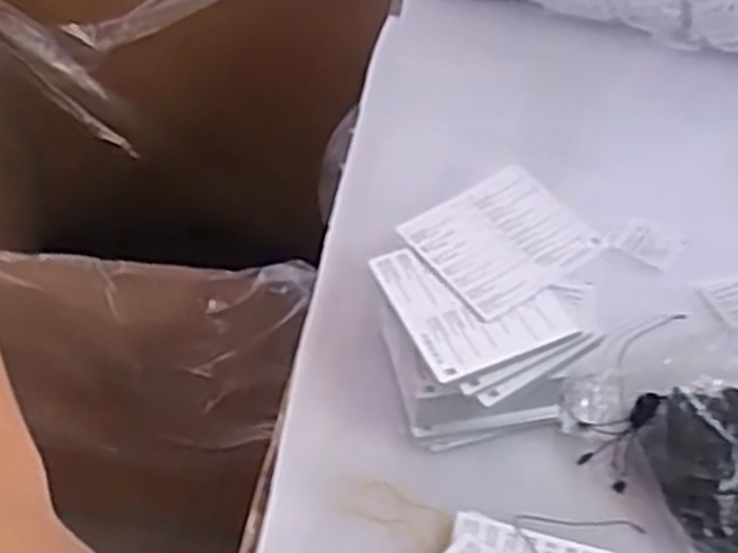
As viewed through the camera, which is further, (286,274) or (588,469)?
(286,274)

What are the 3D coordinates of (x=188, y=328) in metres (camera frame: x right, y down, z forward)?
(-0.174, 0.051, 0.905)

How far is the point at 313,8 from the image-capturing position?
122.0 centimetres

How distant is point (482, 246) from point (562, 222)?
0.053 metres

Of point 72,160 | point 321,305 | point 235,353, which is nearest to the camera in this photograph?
point 321,305

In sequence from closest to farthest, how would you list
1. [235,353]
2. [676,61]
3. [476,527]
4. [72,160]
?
[476,527]
[676,61]
[235,353]
[72,160]

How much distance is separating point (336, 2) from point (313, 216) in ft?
1.160

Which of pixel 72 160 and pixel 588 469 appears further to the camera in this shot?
pixel 72 160

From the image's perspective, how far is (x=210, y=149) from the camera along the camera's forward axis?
1412 mm

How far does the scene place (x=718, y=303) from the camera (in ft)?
2.112

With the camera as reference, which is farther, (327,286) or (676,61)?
(676,61)

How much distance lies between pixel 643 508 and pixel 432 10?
498mm

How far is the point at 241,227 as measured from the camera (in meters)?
1.492

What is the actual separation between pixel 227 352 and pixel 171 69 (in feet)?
1.822

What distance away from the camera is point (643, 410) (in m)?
0.566

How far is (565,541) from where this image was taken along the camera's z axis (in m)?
0.523

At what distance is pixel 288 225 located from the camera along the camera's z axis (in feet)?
4.847

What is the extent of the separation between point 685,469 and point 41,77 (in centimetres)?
114.1

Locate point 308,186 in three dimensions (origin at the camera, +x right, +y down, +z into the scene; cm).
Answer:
(-9.1, -13.2, 142.7)

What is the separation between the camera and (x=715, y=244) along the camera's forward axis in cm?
66.9

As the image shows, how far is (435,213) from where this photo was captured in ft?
1.984

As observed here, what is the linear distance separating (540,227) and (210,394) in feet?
1.595

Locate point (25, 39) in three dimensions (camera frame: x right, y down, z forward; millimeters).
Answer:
(-472, -323, 1313)
